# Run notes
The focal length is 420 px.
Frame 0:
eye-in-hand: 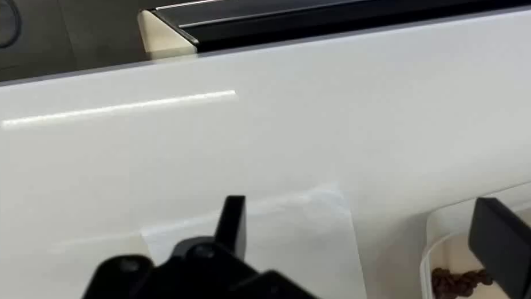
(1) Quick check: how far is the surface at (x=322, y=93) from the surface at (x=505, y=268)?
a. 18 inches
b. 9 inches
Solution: b
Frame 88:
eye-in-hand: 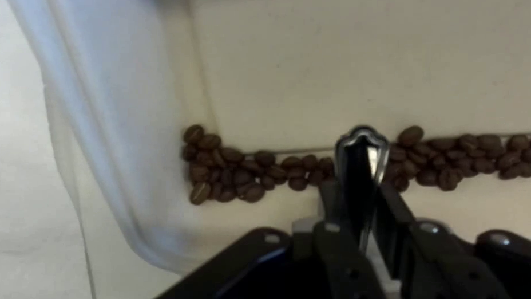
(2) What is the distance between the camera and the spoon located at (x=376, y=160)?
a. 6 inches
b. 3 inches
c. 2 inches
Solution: a
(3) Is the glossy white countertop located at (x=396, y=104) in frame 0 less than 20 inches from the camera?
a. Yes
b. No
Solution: a
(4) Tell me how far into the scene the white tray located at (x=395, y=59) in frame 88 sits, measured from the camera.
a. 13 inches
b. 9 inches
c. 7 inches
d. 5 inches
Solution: c
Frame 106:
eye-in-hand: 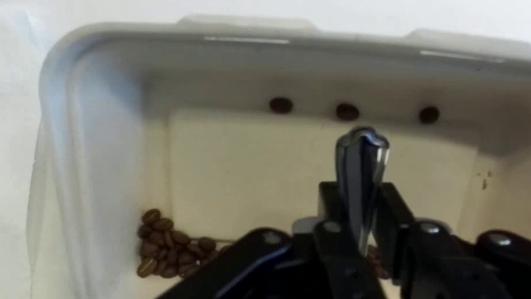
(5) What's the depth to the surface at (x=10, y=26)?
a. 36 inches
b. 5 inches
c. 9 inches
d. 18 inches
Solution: c
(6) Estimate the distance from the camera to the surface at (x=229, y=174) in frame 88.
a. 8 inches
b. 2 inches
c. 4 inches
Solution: a
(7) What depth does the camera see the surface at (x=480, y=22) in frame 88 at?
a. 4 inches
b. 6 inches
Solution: b
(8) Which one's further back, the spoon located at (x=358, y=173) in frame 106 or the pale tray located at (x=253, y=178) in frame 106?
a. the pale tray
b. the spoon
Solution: a
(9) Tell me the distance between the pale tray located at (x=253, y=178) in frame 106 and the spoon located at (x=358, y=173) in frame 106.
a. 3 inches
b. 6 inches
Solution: a
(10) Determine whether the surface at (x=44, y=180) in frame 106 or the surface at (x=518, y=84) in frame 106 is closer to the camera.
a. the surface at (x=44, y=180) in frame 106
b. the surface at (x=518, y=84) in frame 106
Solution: b
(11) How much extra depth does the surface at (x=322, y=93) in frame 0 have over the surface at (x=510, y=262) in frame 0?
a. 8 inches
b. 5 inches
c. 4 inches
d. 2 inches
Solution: a
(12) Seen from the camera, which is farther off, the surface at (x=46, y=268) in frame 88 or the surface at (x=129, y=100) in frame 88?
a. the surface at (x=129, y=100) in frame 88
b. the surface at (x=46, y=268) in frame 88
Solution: b
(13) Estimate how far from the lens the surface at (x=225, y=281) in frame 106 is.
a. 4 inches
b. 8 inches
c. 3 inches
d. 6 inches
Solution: a
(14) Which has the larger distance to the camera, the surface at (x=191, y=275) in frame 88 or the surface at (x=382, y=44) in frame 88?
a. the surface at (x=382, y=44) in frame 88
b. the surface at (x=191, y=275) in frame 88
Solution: a
